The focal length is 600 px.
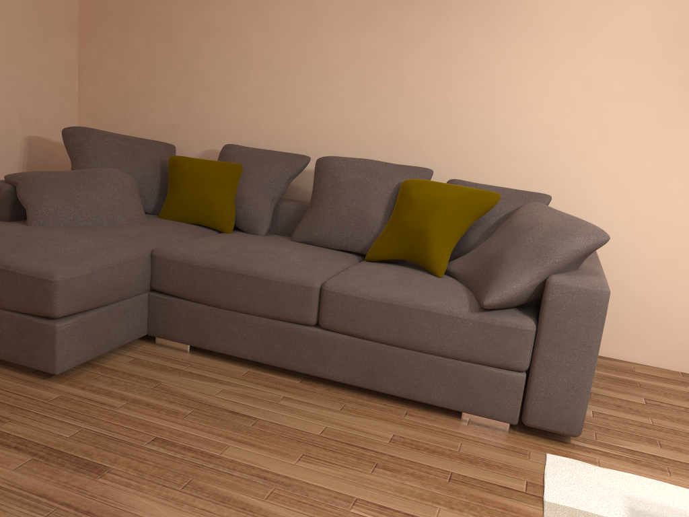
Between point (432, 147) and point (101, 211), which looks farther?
point (432, 147)

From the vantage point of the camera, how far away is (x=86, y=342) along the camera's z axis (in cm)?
289

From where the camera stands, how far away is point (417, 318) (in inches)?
109

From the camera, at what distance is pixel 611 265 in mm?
3816

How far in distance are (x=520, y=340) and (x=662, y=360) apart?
5.71ft

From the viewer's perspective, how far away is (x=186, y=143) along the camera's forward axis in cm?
471

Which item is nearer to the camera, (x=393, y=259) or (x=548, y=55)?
(x=393, y=259)

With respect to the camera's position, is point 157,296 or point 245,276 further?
point 157,296

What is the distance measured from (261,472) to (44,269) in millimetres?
1357

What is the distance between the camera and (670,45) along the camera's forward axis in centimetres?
350

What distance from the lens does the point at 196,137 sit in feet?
15.3

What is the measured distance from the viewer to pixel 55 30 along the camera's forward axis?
4652 mm

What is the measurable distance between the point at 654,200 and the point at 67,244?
11.1 feet

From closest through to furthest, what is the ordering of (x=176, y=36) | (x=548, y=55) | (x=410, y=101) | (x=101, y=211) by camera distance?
(x=101, y=211), (x=548, y=55), (x=410, y=101), (x=176, y=36)

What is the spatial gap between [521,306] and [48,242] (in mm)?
2348

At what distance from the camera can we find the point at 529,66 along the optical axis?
378cm

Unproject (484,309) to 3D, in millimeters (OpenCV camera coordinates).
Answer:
(636, 234, 2718)

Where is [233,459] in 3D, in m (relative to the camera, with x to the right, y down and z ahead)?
(-0.43, 0.78, 2.31)

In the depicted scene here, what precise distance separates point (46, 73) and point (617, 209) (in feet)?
14.0

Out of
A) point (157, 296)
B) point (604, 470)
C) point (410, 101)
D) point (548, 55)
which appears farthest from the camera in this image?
point (410, 101)

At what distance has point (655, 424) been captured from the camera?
9.84ft

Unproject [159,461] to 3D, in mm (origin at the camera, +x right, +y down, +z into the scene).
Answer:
(-698, 764, 2248)

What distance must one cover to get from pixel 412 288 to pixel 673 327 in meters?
1.96
